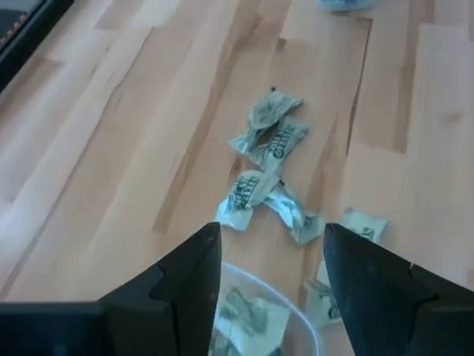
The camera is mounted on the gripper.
depth of the pale green sachet @ 254,184 ... 9.3 inches
length estimate for the pale green sachet @ 254,184 ... 1.9 inches
gripper opening for the pale green sachet @ 254,184 ... 0.8 inches
